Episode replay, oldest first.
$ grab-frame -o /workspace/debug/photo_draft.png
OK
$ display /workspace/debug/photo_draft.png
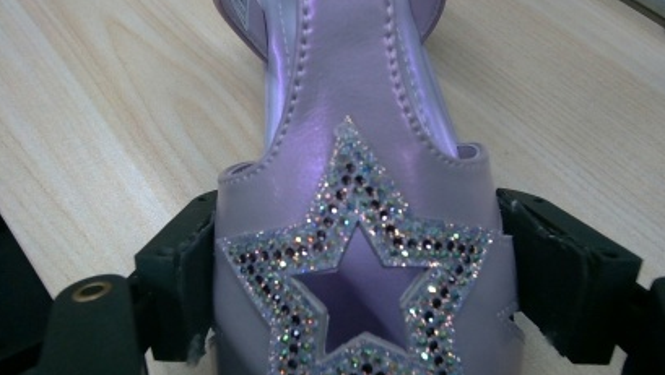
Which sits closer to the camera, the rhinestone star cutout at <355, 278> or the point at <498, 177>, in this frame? The rhinestone star cutout at <355, 278>
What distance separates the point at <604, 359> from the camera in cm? 6.5 cm
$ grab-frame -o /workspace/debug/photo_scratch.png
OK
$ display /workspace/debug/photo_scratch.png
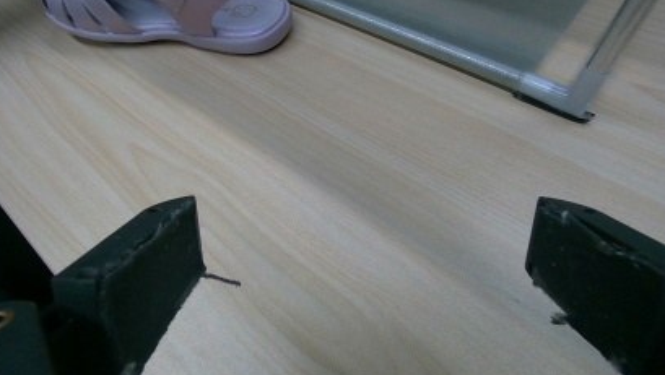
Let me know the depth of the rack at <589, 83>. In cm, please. 16.4 cm
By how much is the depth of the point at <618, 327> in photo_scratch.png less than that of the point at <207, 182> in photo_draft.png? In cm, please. 4.4 cm
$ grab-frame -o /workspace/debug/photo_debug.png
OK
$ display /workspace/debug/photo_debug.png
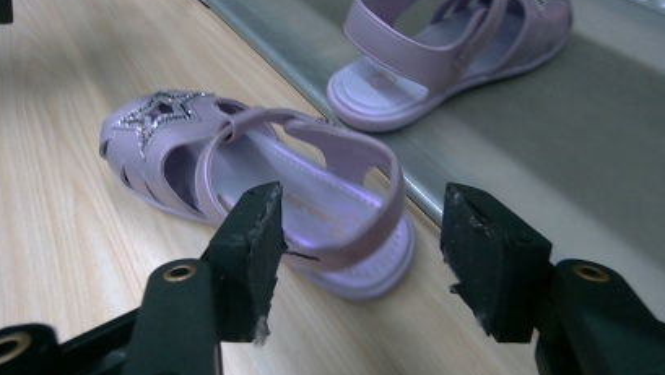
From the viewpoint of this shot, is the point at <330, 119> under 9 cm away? No
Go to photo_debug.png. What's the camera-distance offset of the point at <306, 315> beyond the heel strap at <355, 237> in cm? 4.0 cm
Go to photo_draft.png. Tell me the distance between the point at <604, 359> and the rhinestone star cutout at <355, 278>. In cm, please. 4.9 cm
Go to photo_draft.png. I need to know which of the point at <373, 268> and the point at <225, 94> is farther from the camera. The point at <225, 94>
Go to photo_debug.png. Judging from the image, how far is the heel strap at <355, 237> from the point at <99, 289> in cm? 13.7 cm
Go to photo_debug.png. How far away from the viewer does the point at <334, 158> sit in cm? 16.1 cm
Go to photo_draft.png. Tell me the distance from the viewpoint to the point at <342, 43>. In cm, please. 6.7 cm
